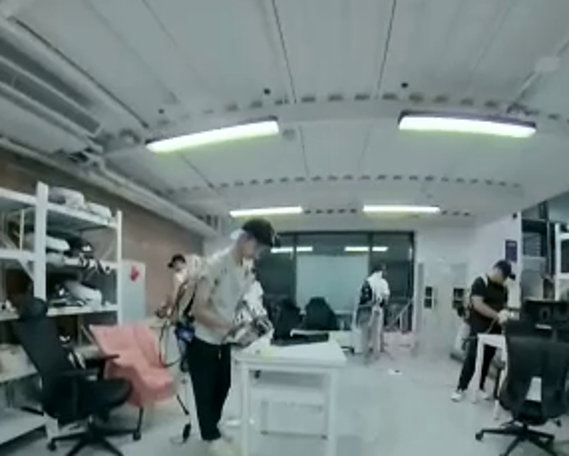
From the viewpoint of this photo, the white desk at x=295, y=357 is 5.3 feet away.
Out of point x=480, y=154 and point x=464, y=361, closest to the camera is point x=464, y=361.
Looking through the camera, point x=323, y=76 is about 9.1 feet away.
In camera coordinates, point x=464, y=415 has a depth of 8.3 feet.
